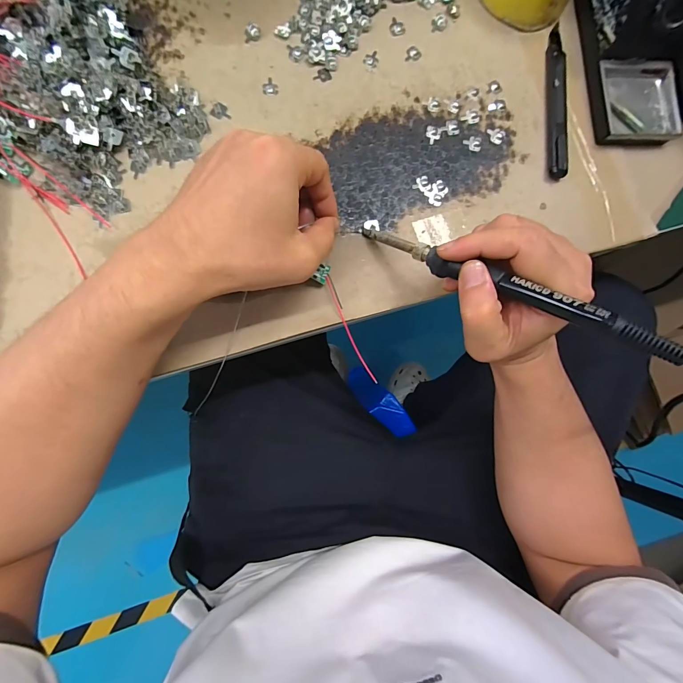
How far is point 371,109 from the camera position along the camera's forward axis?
29.2 centimetres

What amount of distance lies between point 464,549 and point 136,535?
1007mm

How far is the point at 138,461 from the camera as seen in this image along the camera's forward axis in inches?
39.77

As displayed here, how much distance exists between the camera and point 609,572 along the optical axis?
28.8 cm

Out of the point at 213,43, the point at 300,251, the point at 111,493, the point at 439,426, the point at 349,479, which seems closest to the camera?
the point at 300,251

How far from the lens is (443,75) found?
0.299 m

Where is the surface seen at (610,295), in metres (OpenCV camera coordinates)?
(0.328, -0.056, 0.423)

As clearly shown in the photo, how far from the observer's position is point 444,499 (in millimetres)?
374

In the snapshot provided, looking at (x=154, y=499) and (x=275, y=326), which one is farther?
(x=154, y=499)

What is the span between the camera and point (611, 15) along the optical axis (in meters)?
0.318

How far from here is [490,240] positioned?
206mm

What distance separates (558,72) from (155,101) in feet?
1.106

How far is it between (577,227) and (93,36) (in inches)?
16.08

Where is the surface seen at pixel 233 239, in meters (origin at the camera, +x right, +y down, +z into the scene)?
(-0.059, -0.056, 0.190)

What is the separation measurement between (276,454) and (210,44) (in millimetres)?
376

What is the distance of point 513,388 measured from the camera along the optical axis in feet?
0.915

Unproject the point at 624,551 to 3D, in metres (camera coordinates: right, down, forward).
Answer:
(0.243, 0.180, 0.298)

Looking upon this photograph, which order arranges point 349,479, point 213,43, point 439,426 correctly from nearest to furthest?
point 213,43 < point 349,479 < point 439,426

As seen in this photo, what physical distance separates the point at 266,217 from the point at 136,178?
6.10 inches

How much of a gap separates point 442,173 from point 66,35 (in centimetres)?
29.5

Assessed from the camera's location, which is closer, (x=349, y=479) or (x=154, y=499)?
(x=349, y=479)

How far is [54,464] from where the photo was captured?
205mm

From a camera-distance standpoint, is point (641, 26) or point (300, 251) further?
point (641, 26)
